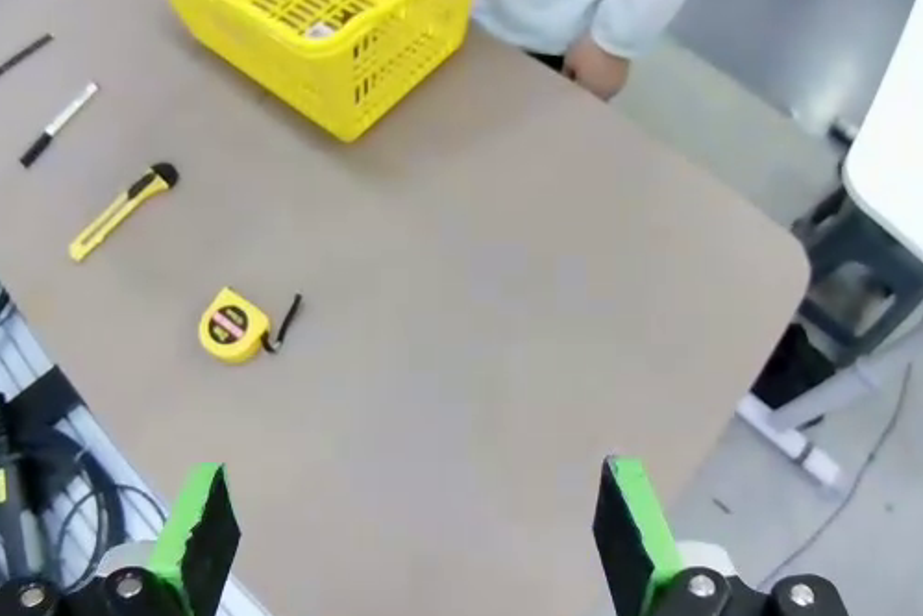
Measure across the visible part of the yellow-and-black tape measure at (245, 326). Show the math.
True span: about 7.7 cm
Edges: (203, 322), (285, 331)
Apparent span = sqrt((285 - 203)^2 + (331 - 322)^2) = 82 px
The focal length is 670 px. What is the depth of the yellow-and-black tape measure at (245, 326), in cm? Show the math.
Distance from the camera = focal length * true span / apparent span = 670 * 7.7 / 82 = 62.9 cm
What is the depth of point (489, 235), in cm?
63.7
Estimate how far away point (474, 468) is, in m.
0.547
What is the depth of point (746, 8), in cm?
195.8
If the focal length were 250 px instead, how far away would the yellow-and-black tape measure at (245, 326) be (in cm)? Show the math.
Distance from the camera = focal length * true span / apparent span = 250 * 7.7 / 82 = 23.5 cm
